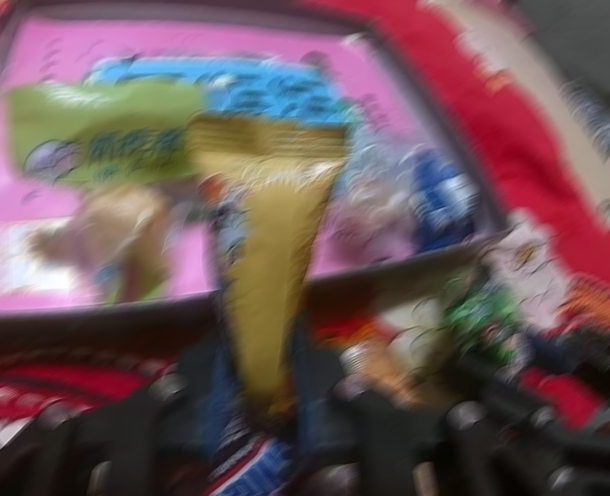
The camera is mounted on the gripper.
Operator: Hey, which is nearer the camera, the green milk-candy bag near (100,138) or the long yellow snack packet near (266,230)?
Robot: the long yellow snack packet
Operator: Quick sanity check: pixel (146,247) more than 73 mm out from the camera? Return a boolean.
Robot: true
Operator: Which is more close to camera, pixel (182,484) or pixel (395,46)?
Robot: pixel (182,484)
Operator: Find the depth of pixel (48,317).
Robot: 88 mm
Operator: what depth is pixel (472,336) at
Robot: 132 mm
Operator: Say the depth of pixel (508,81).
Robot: 425 mm
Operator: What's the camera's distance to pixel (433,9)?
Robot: 455 mm
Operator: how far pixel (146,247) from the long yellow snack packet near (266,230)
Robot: 54 mm
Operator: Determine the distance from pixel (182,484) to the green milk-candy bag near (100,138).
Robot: 119 mm
